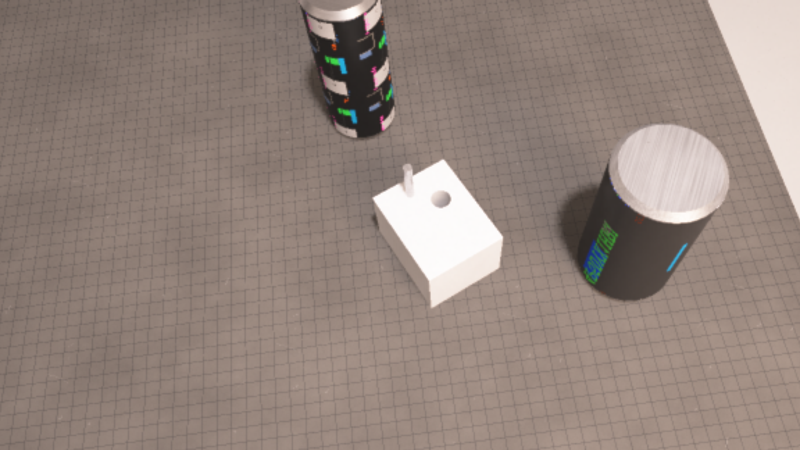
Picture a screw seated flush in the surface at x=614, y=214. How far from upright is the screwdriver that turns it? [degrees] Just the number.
90
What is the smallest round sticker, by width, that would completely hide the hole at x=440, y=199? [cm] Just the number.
1.4
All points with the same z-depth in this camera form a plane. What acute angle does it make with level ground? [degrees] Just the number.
29
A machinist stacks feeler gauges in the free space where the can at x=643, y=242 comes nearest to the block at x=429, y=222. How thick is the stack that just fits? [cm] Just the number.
5.6
